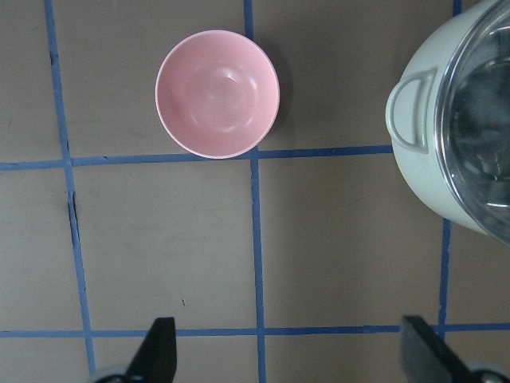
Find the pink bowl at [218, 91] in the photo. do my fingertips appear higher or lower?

The fingertips are lower in the photo.

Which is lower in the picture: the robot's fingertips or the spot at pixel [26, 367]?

The spot at pixel [26, 367] is lower in the picture.

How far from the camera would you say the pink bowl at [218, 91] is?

The distance from the camera to the pink bowl is 440 millimeters.

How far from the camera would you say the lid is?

The distance from the camera to the lid is 406 millimeters.

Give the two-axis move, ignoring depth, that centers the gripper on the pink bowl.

Aligning the claw with the pink bowl in the end effector's frame takes 58 millimeters left and 148 millimeters up.

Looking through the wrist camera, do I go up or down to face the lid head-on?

Per the wrist feed, pointing the jaws at the lid needs a move up.

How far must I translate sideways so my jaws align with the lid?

The left-right offset of the lid with respect to the end effector is 226 millimeters right.

